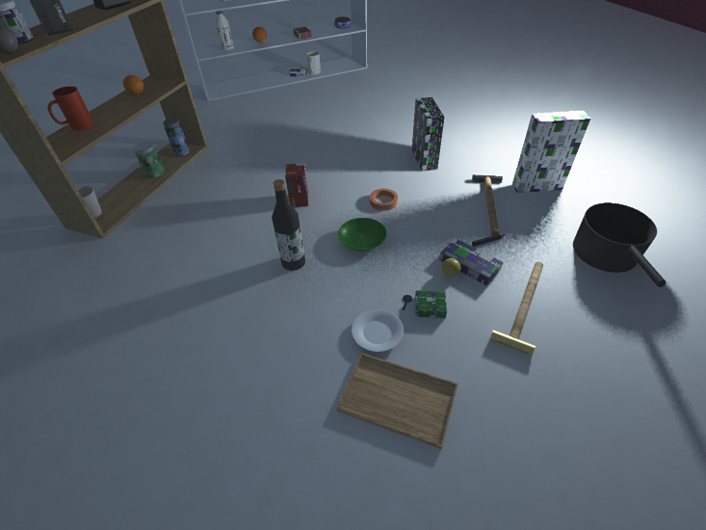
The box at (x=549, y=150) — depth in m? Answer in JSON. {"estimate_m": 1.47}
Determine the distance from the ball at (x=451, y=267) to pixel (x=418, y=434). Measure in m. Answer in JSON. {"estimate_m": 0.50}
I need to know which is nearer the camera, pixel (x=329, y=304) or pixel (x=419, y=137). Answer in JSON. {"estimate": "pixel (x=329, y=304)"}
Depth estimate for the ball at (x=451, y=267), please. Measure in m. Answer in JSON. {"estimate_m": 1.26}
